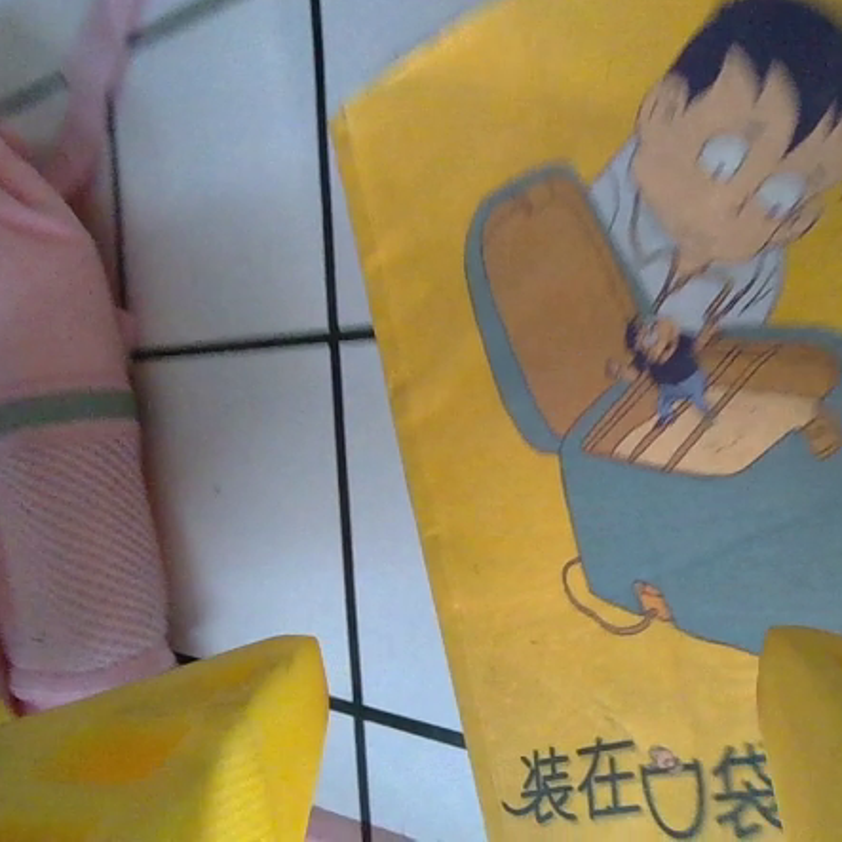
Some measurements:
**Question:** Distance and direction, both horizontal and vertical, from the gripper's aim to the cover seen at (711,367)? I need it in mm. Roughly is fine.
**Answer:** For the TCP to aim directly at the cover seen at (711,367), the required in-plane correction is 30 mm right and 20 mm up.

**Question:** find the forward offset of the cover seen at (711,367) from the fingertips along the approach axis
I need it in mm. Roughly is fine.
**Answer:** Moving straight along its axis, the tool tip reaches the level of the cover seen at (711,367) after 47 mm.

